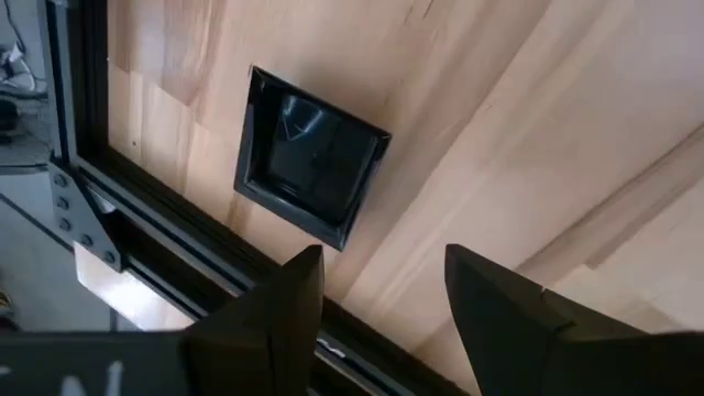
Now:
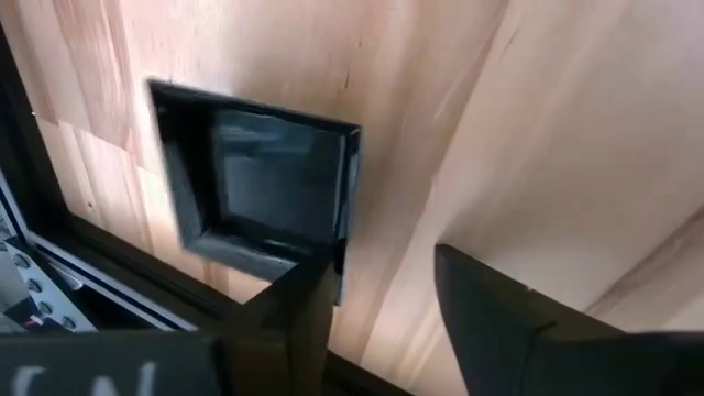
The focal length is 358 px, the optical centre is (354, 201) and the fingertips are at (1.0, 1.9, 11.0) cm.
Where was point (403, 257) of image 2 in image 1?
[396, 224]
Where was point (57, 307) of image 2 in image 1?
[79, 226]
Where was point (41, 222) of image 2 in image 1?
[86, 150]
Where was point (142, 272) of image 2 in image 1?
[172, 207]
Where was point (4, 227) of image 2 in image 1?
[49, 145]
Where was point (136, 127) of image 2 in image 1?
[207, 92]
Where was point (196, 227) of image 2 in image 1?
[245, 176]
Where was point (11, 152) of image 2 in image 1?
[82, 85]
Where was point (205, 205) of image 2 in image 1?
[257, 162]
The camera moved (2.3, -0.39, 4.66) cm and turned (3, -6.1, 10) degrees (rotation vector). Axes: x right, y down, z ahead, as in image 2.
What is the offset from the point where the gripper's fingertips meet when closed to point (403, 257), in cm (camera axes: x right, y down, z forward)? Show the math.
Same point in image 1: (396, 224)
Lens distortion: small
Corrected for the turn = (396, 224) rotated by (-3, 6.1, -10) degrees = (440, 232)
Parallax in x = 440 - 403 = 37 px
Pixels from centre = 440 - 354 = 86 px
Depth = (focal length * move right - pixels from centre * move ahead) / parallax = (358 * 2.3 - 86 * 4.66) / 37 = (823.4 - 400.76) / 37 = 422.64 / 37 = 11.4 cm
Right of the camera = (x - centre x) * depth / focal length = (403 - 354) * 11.4 / 358 = 1.6 cm
Down from the camera = (y - centre y) * depth / focal length = (257 - 201) * 11.4 / 358 = 1.8 cm
Offset = (right, down, depth) - fingertips = (1.6, 1.8, 11.4) - (1.0, 1.9, 11.0) = (0.6, -0.1, 0.4) cm
Between the fingers? yes
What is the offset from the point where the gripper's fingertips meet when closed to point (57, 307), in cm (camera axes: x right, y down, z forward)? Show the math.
Same point in image 1: (79, 226)
Lens distortion: small
Corrected for the turn = (79, 226) rotated by (-3, 6.1, -10) degrees = (142, 284)
Parallax in x = 142 - 57 = 85 px
Pixels from centre = 142 - 354 = -212 px
Depth = (focal length * move right - pixels from centre * move ahead) / parallax = (358 * 2.3 - (-212) * 4.66) / 85 = (823.4 - (-987.92)) / 85 = 1811.32 / 85 = 21.3 cm
Right of the camera ~ -18.0 cm
Down from the camera ~ 6.4 cm
Offset = (right, down, depth) - fingertips = (-18.0, 6.4, 21.3) - (1.0, 1.9, 11.0) = (-19.0, 4.5, 10.3) cm
Between the fingers? no
